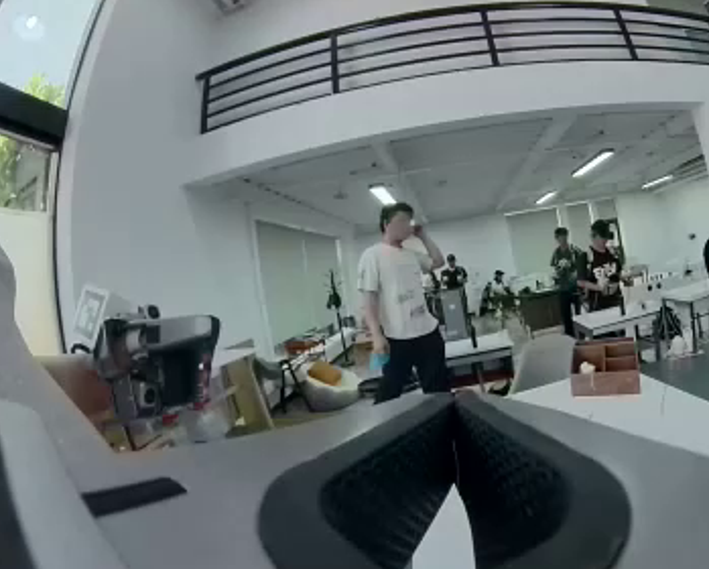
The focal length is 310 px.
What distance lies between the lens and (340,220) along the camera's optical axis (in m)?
6.88

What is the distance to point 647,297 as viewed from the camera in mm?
3407

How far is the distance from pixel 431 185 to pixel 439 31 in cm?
276.9

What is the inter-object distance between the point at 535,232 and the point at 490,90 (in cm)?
426.0

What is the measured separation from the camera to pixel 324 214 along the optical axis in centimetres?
631.3

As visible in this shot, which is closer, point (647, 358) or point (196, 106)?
point (647, 358)

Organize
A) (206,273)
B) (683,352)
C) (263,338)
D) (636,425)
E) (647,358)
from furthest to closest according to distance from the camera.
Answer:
1. (263,338)
2. (206,273)
3. (647,358)
4. (683,352)
5. (636,425)

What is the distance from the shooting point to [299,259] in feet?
18.15

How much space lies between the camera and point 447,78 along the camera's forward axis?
2.12 m

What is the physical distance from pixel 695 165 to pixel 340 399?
25.100 feet

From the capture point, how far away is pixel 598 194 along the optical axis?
4841mm

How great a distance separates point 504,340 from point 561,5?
3.40 metres

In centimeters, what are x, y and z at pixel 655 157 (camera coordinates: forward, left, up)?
(336.6, -516.5, 220.6)

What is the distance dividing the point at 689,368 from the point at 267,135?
410.7 centimetres

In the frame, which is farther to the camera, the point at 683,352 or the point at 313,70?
the point at 313,70

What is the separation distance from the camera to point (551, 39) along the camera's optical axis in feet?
6.34

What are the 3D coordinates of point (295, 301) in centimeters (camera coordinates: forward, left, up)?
(523.6, 96.2, -28.4)

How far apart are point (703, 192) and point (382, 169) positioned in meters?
7.08

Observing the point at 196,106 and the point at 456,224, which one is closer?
the point at 196,106

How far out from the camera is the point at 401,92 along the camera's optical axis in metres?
2.25

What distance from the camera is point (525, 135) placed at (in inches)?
112.10

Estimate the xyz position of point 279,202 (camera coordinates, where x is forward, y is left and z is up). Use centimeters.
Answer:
(482.9, 120.0, 124.3)

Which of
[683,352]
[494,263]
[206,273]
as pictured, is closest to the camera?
[683,352]
